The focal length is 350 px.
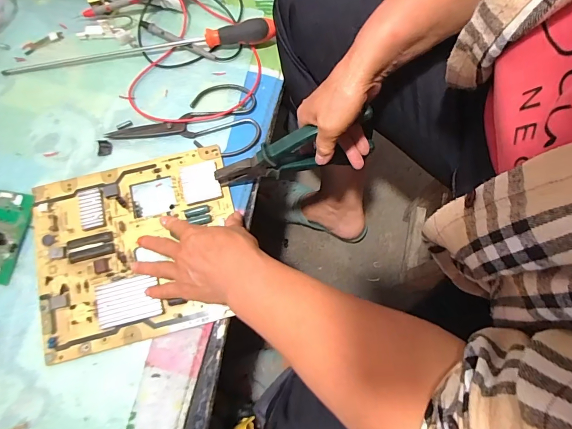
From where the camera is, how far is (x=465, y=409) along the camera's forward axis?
0.571 feet

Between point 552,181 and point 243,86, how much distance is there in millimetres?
409

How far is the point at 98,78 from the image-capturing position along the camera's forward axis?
502 mm

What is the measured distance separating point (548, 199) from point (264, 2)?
1.732ft

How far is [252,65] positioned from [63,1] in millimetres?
311

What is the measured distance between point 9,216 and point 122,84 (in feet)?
0.742

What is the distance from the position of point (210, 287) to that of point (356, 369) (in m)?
0.163

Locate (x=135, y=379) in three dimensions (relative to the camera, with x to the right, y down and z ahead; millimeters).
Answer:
(-171, 189, 402)

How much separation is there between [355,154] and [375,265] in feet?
1.202

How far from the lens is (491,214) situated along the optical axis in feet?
0.679

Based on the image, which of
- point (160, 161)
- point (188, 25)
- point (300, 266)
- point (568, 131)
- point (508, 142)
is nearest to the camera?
point (568, 131)

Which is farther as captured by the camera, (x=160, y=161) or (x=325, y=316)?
(x=160, y=161)

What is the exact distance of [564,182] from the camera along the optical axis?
17.2 centimetres

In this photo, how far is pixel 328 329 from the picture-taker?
9.85 inches

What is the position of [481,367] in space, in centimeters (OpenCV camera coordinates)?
(10.3, 8.0, 18.5)

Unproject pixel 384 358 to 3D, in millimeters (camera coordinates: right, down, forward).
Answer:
(62, 90, 220)

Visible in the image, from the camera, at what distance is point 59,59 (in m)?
0.508

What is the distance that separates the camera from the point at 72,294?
0.413 metres

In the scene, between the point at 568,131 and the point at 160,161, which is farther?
the point at 160,161

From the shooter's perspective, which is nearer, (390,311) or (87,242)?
(390,311)

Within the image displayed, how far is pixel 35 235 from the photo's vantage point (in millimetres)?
433

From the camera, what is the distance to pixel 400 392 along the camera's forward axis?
203 mm

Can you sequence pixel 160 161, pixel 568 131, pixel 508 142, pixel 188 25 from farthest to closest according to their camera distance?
pixel 188 25 > pixel 160 161 > pixel 508 142 > pixel 568 131
